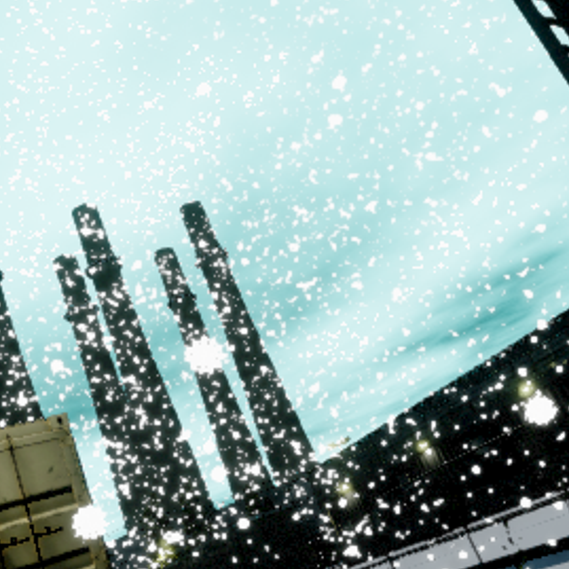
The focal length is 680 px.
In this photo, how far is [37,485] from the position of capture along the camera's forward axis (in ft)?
24.3

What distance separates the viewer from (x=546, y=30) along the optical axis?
8568mm

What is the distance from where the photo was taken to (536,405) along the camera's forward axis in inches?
134

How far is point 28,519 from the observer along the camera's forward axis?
7.12m

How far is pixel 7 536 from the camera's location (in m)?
6.98

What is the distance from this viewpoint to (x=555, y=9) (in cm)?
933

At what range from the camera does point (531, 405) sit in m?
3.41

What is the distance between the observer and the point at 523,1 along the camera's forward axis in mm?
8813

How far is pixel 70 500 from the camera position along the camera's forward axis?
7.52 metres
